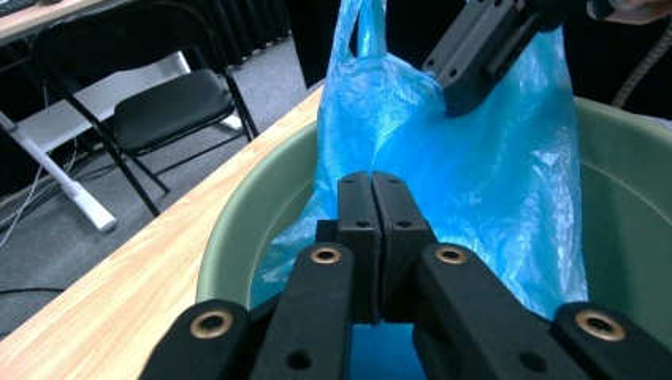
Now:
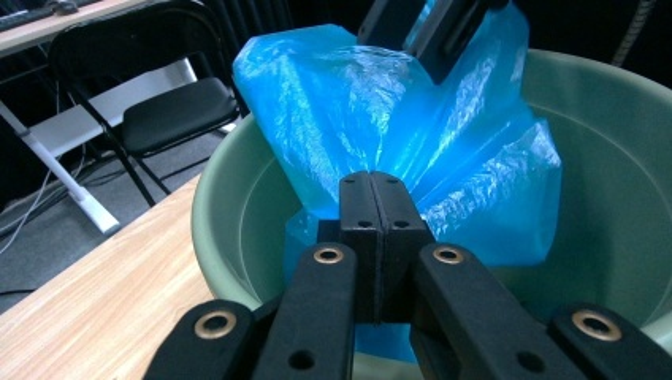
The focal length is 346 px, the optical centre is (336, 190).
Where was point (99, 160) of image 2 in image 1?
[91, 153]
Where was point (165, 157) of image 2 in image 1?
[160, 151]
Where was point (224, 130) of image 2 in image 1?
[219, 121]
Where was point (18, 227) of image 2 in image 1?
[12, 223]
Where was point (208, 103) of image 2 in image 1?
[203, 97]
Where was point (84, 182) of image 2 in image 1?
[78, 176]
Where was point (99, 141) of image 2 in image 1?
[90, 134]
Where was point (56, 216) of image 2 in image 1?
[50, 211]
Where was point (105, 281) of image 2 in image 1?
[103, 307]
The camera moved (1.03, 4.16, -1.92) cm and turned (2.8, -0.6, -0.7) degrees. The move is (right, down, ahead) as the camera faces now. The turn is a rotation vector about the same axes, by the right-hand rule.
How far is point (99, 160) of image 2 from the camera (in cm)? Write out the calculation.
In image 1: (91, 153)
Lens distortion: small
Without the rotation = (91, 153) rotated by (-2.8, 0.6, 0.7) degrees = (98, 167)
Disparity in y = 167 - 160 = 7 px, too small to triangulate
Depth ≈ 183.4 cm
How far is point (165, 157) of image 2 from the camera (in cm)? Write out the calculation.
In image 1: (160, 151)
Lens distortion: small
Without the rotation = (160, 151) rotated by (-2.8, 0.6, 0.7) degrees = (166, 166)
Disparity in y = 166 - 157 = 9 px, too small to triangulate
Depth ≈ 174.0 cm
